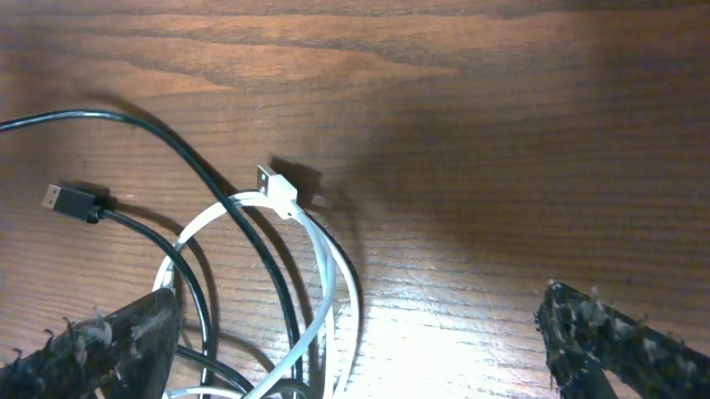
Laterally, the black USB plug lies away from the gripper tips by 0.14 meters left.
